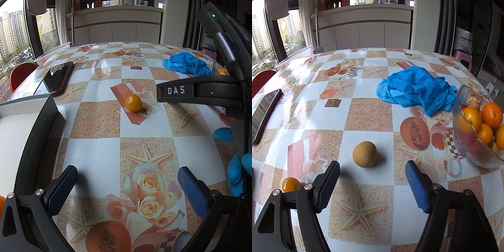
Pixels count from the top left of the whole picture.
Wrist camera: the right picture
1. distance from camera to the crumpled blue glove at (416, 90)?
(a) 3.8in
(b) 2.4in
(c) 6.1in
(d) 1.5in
(c) 6.1in
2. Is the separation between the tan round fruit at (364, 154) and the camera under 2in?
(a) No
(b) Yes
(a) No
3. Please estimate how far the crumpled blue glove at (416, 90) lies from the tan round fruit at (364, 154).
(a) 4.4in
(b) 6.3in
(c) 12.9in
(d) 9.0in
(a) 4.4in
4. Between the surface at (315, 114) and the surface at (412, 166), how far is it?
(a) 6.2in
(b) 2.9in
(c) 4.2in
(a) 6.2in
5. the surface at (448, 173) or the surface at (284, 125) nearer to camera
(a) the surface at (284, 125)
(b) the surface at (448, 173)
(b) the surface at (448, 173)
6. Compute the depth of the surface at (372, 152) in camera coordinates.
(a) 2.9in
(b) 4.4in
(b) 4.4in
